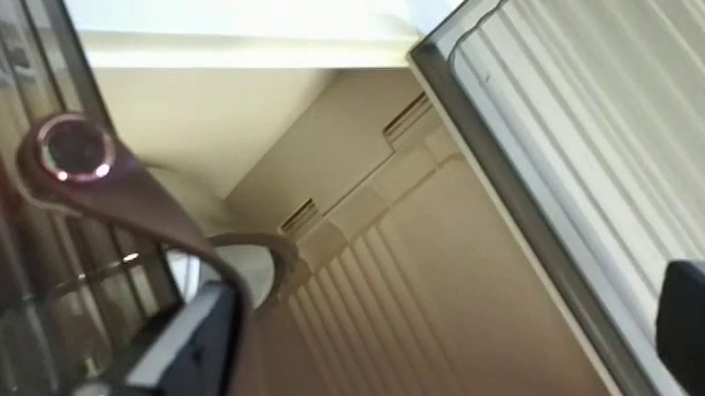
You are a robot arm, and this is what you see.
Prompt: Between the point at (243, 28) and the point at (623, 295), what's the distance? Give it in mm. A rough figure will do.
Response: They're about 176 mm apart.

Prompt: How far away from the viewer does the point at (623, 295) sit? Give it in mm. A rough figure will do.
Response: 313 mm.

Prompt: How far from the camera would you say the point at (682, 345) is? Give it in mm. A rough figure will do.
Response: About 157 mm from the camera.

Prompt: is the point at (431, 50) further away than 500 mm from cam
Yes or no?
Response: no

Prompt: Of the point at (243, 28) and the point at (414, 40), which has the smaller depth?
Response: Closer: the point at (243, 28)

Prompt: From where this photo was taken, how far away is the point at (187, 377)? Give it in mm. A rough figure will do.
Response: It's roughly 115 mm from the lens.

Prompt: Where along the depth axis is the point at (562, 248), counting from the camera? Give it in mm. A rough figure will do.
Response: The camera is 329 mm from the point at (562, 248).

